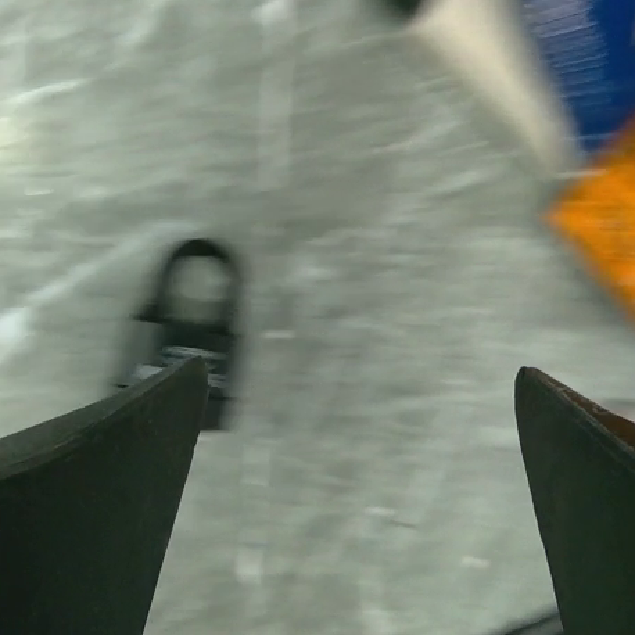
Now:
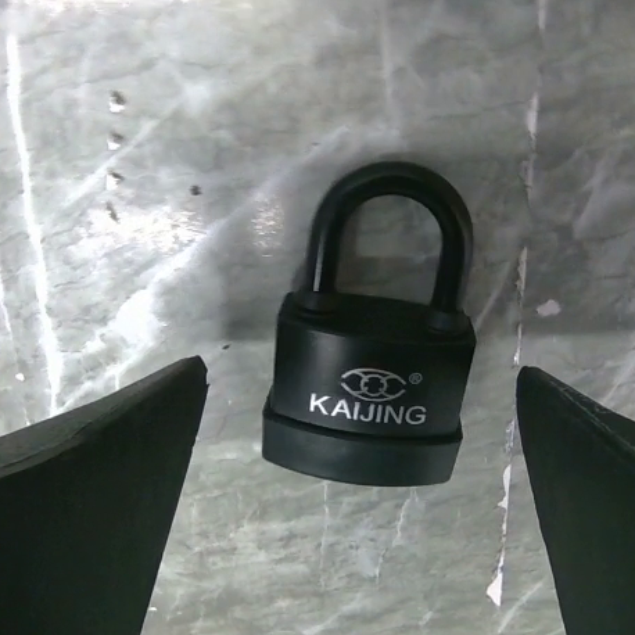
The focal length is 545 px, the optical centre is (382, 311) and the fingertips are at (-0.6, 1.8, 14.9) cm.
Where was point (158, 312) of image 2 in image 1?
[32, 323]
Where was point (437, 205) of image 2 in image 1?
[222, 266]
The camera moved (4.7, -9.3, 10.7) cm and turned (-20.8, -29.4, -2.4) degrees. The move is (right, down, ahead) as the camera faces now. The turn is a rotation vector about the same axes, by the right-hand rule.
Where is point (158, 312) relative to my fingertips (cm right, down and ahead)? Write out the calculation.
Match in image 1: (32, 323)
Lens distortion: small
Corrected for the turn = (32, 323) rotated by (20.8, 29.4, 2.4) degrees = (347, 120)
Shift in y = 120 − 312 = -192 px
Pixels from centre = 120 − 311 = -191 px
Depth = (focal length × move down − pixels from centre × move ahead) ÷ shift = (545 × (-9.3) − (-191) × 10.7) ÷ (-192) = (-5068.5 − (-2043.7)) ÷ (-192) = -3024.8 ÷ (-192) = 15.8 cm
Right of the camera = (x − centre x) × depth ÷ focal length = (158 − 382) × 15.8 ÷ 545 = -6.5 cm
Down from the camera = (y − centre y) × depth ÷ focal length = (312 − 311) × 15.8 ÷ 545 = 0.0 cm
Offset = (right, down, depth) − fingertips = (-6.5, 0.0, 15.8) − (-0.6, 1.8, 14.9) = (-5.9, -1.8, 0.9) cm
Is that point where the fingertips would close? no
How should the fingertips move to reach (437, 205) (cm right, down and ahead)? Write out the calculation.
Match in image 1: (222, 266)
Lens distortion: small
Corrected for the turn = (222, 266) rotated by (20.8, 29.4, 2.4) degrees = (517, 47)
Shift in y = 47 − 205 = -158 px
Pixels from centre = 47 − 311 = -264 px
Depth = (focal length × move down − pixels from centre × move ahead) ÷ shift = (545 × (-9.3) − (-264) × 10.7) ÷ (-158) = (-5068.5 − (-2824.8)) ÷ (-158) = -2243.7 ÷ (-158) = 14.2 cm
Right of the camera = (x − centre x) × depth ÷ focal length = (437 − 382) × 14.2 ÷ 545 = 1.4 cm
Down from the camera = (y − centre y) × depth ÷ focal length = (205 − 311) × 14.2 ÷ 545 = -2.8 cm
Offset = (right, down, depth) − fingertips = (1.4, -2.8, 14.2) − (-0.6, 1.8, 14.9) = (2.0, -4.6, -0.7) cm
Is that point where the fingertips would close? no
